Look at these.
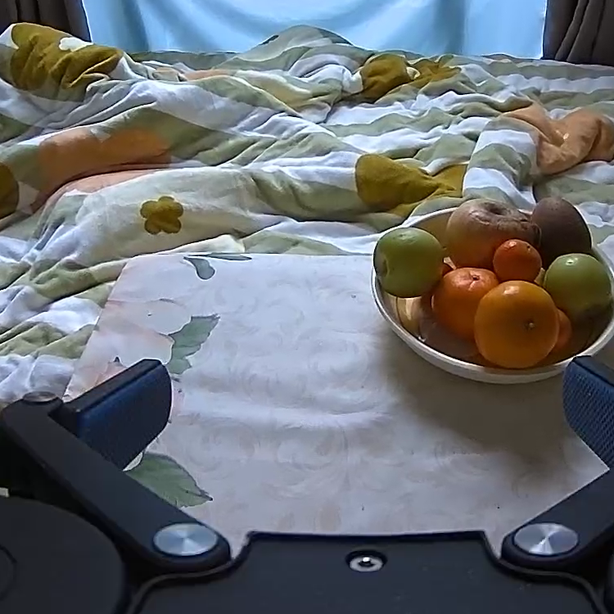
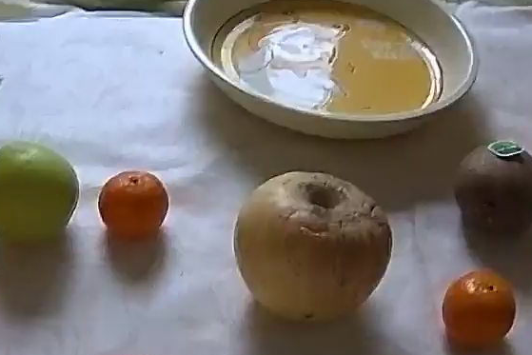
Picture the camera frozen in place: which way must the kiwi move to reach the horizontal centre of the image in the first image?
left
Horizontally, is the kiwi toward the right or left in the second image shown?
right
